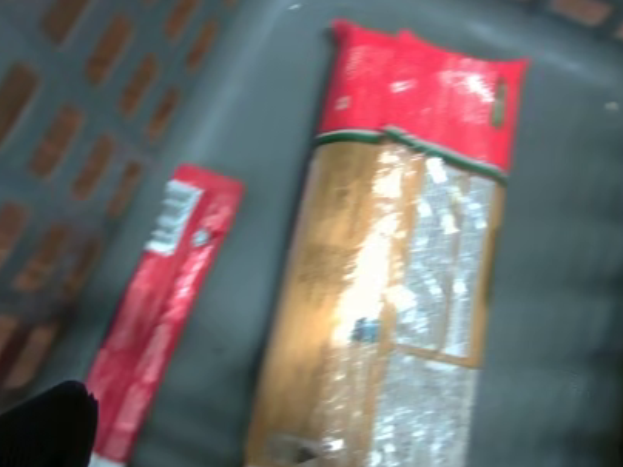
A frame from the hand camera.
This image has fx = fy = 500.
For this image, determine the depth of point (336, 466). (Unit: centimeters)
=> 18.2
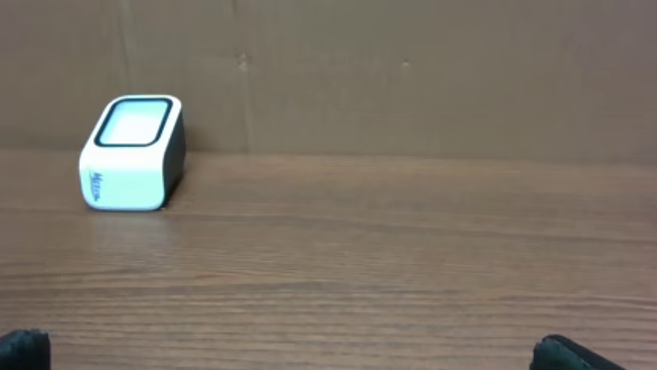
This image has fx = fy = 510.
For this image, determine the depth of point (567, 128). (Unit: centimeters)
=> 59.8
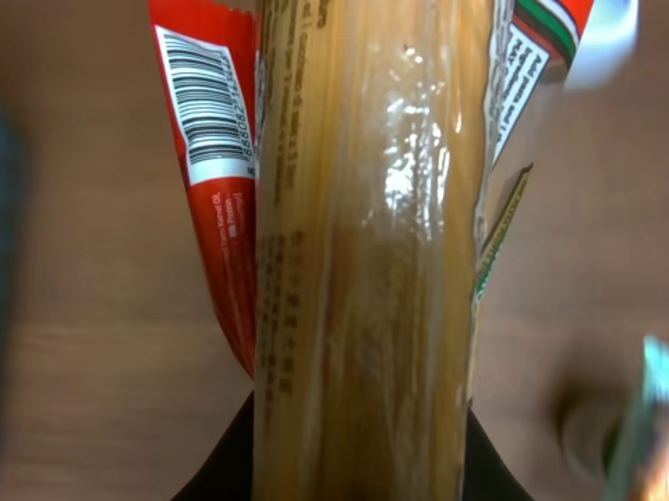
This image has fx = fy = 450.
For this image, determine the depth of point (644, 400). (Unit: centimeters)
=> 27.7
